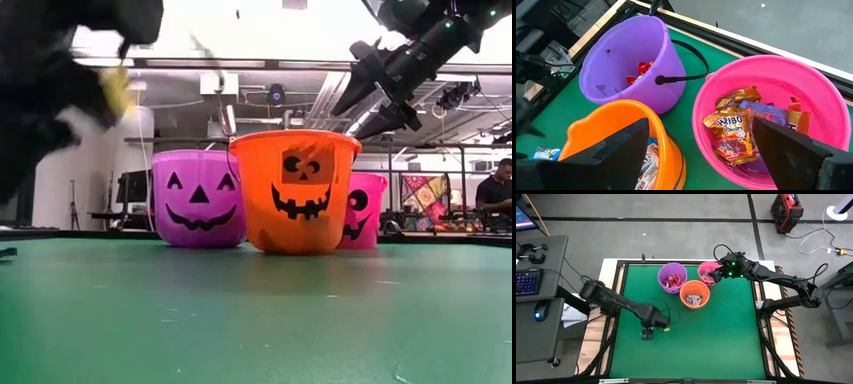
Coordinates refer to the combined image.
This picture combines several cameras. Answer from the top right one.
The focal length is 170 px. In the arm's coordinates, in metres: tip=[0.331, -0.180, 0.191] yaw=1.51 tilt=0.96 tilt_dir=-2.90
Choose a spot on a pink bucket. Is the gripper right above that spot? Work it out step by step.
Pink bucket: pixel (811, 90)
Where the gripper would land: (736, 160)
Error right in the picture: about 0.096 m
Error up in the picture: about 0.066 m
Picture right, in the arm's axes = (cos(yaw), sin(yaw)) = (cos(1.51), sin(1.51)) = (0.061, 0.998)
Picture up, in the arm's axes = (-sin(yaw), cos(yaw)) = (-0.998, 0.061)
Move = error right * picture right + error up * picture up = 0.096 * (0.061, 0.998) + 0.066 * (-0.998, 0.061) = (-0.060, 0.100) m
Goal = tip + move = (0.331, -0.180) + (-0.060, 0.100) = (0.271, -0.080) m
Length of the move = sqrt((-0.060)^2 + 0.100^2) = 0.117 m
Lined up (within 0.02 m)? 0.117 >= 0.02, so no
